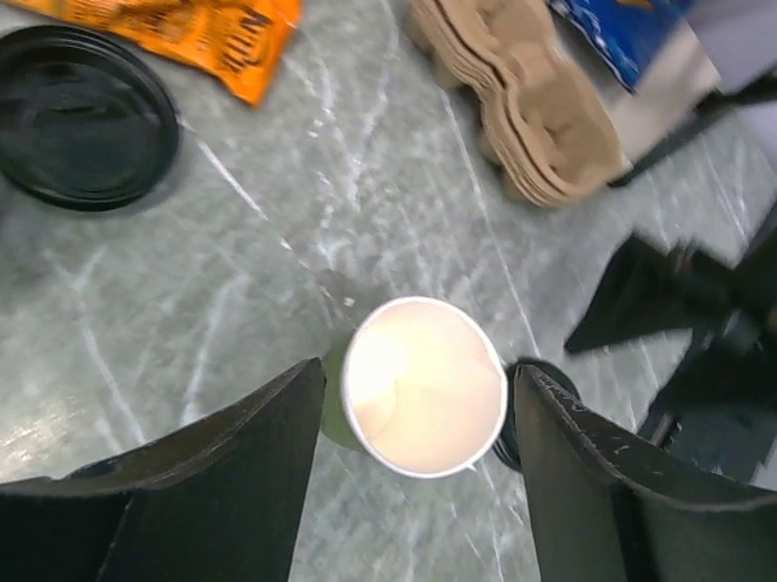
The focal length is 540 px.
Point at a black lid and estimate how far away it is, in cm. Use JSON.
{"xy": [90, 135], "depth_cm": 28.5}
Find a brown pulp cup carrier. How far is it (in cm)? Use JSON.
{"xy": [558, 124], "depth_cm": 44.9}
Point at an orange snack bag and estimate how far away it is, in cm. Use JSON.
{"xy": [225, 25], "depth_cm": 33.6}
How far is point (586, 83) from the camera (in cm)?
43.6
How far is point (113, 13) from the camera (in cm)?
29.3
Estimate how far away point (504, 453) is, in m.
0.41
